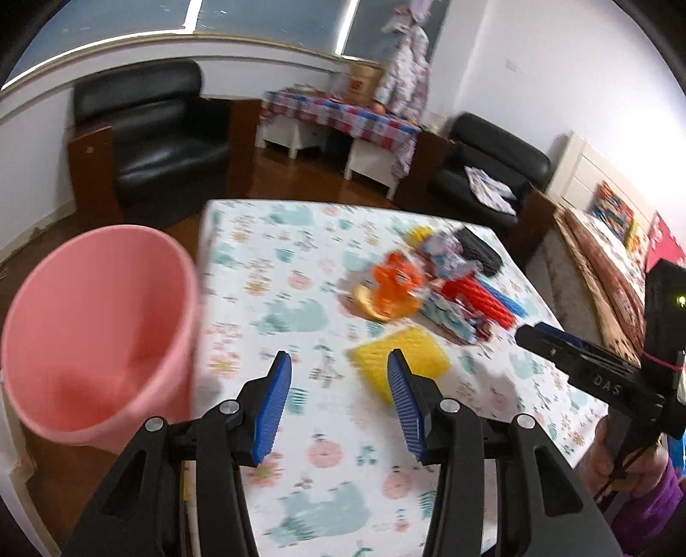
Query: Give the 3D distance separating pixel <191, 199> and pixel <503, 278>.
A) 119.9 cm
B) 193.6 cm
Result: A)
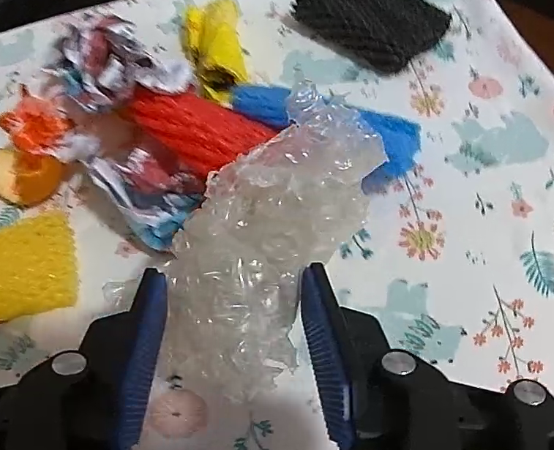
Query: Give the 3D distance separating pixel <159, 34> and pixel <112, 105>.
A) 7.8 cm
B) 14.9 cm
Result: B)
